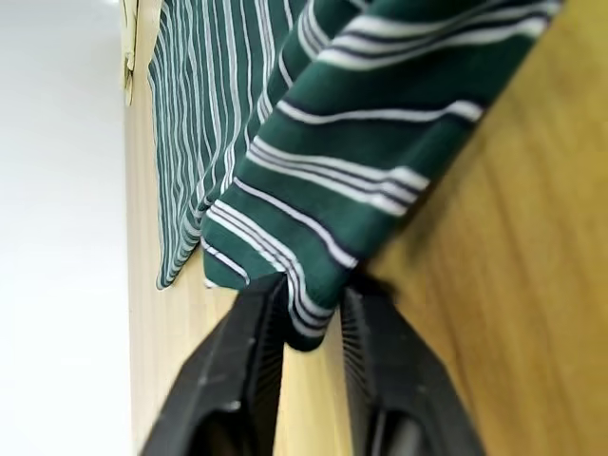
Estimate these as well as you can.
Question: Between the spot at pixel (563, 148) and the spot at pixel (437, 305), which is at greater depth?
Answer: the spot at pixel (437, 305)

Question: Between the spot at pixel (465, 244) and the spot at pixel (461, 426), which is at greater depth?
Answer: the spot at pixel (465, 244)

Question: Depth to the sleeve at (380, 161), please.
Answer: about 9.3 centimeters

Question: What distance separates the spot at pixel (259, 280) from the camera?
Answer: about 8.6 centimeters

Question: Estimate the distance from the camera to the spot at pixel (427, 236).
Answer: about 8.8 centimeters

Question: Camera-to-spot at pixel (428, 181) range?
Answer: about 8.6 centimeters

